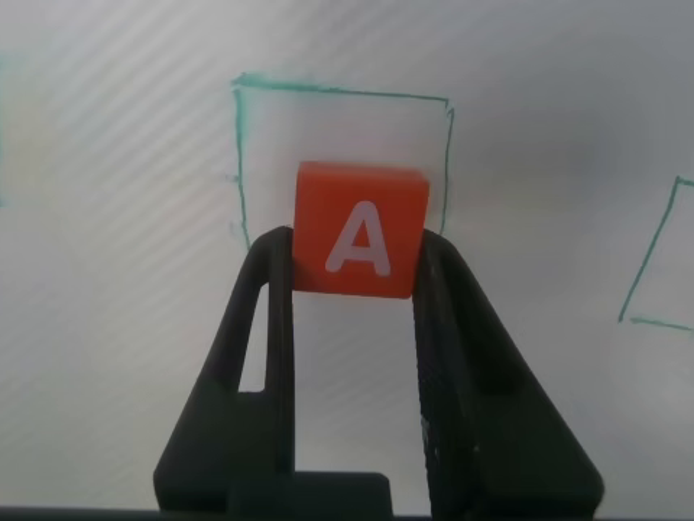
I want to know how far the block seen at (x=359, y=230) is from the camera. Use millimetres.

About 108 mm.

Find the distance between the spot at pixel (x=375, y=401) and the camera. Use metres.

About 0.16 m.

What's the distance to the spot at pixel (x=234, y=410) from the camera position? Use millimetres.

About 73 mm.

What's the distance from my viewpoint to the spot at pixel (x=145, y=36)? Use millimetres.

About 114 mm.

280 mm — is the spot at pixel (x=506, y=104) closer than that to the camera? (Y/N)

Y.

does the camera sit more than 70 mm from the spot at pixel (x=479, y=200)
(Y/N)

Y.

